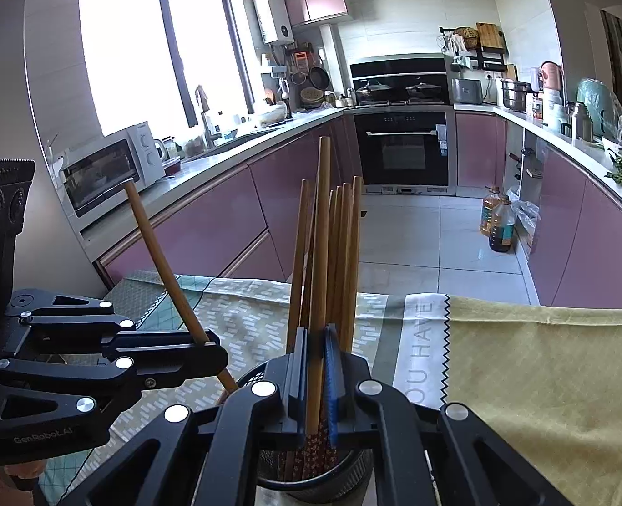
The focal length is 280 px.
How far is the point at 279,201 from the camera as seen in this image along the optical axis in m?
1.35

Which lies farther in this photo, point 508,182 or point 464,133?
point 464,133

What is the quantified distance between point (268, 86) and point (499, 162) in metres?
1.96

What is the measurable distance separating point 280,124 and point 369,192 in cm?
105.3

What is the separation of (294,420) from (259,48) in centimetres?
258.2

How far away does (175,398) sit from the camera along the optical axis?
10.08 inches

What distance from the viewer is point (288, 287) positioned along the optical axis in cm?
37.4

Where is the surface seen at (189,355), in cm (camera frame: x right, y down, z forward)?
(-5.4, 4.5, 11.0)

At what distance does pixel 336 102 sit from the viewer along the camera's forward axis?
2.33 meters

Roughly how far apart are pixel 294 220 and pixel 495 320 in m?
1.32

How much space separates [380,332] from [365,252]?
1.48 metres

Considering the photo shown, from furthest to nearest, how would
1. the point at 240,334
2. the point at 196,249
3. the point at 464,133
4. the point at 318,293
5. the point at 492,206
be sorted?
the point at 464,133 → the point at 492,206 → the point at 196,249 → the point at 240,334 → the point at 318,293

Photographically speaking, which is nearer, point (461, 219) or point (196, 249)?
point (196, 249)

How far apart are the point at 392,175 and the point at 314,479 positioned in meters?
2.42

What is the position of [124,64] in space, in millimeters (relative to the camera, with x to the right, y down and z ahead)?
(-1037, -1074, 1032)

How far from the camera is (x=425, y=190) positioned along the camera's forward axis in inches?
87.96

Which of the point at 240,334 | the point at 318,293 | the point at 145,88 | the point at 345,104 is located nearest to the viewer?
the point at 318,293

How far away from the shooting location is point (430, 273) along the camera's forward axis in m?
1.45

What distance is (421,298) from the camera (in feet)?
1.00

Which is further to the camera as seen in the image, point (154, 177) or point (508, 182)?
point (508, 182)

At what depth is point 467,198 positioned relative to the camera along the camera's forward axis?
6.800ft

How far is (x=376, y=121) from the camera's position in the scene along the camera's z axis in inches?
81.35

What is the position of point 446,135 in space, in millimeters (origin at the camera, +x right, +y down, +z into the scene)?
(1061, -940, 1886)
